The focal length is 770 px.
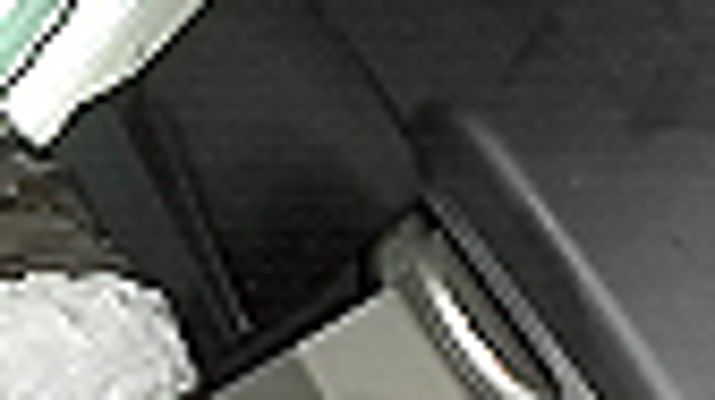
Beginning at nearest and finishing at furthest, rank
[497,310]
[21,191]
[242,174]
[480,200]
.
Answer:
[21,191] → [497,310] → [480,200] → [242,174]

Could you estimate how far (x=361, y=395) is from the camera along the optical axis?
0.32 metres

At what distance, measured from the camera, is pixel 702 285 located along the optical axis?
39.2 centimetres

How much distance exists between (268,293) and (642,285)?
0.23 m

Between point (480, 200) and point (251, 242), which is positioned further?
point (251, 242)

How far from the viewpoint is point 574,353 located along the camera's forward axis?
1.346ft

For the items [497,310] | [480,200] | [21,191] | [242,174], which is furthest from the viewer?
[242,174]

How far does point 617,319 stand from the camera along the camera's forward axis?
40.7 cm

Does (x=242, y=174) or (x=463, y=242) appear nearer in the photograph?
(x=463, y=242)

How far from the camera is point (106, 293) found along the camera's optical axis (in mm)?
317

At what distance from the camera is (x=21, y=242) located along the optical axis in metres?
0.30

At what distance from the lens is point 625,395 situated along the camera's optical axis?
403 mm

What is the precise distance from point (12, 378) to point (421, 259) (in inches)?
7.28

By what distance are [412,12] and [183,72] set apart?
185 millimetres

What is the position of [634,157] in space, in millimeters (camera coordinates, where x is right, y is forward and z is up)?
(138, 403, 22)

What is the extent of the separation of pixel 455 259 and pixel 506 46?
0.13m

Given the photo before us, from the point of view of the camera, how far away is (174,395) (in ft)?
1.01

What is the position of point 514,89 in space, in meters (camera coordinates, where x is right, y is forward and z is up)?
(0.084, 0.426, 0.060)

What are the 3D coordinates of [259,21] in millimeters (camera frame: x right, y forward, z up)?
(-65, 504, 119)

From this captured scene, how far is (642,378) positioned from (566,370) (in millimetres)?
44

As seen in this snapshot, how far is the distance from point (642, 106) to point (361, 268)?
0.16 metres

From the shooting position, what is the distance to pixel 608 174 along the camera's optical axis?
0.41m
